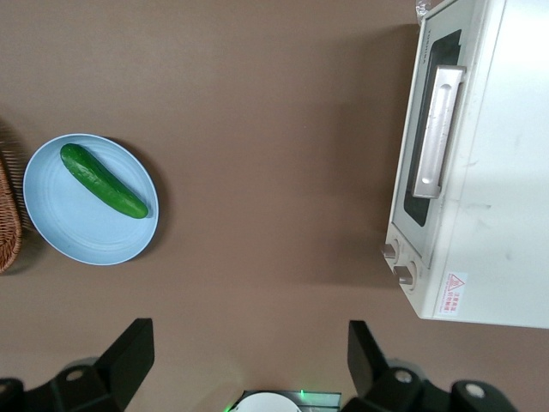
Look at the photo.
Need depth of the cucumber from the camera. No need to be exact. If something is missing from the image, reply 'skip'. -> 514 millimeters
Estimate how far from the lens the door is. No need to be exact. If something is missing from the image, reply 'skip'. -> 343 millimeters
is the camera less than 880 millimeters away from pixel (257, 204)
Answer yes or no. -> yes
